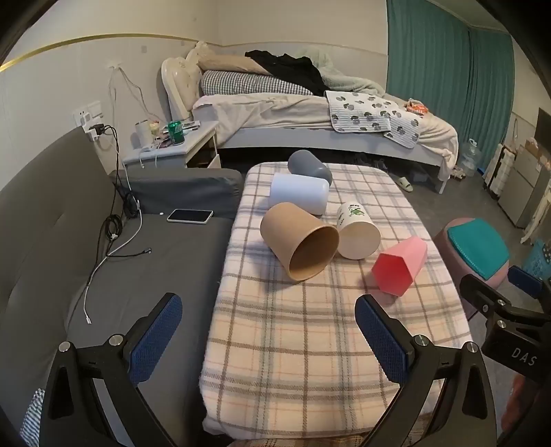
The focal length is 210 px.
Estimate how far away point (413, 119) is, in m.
1.01
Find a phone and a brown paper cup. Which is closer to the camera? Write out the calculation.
Phone: pixel (184, 216), depth ≈ 71.3 cm
Brown paper cup: pixel (314, 250), depth ≈ 31.8 cm
Compare the depths: 31.8 < 71.3
Answer: brown paper cup
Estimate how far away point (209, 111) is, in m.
1.16
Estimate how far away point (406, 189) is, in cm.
133.8
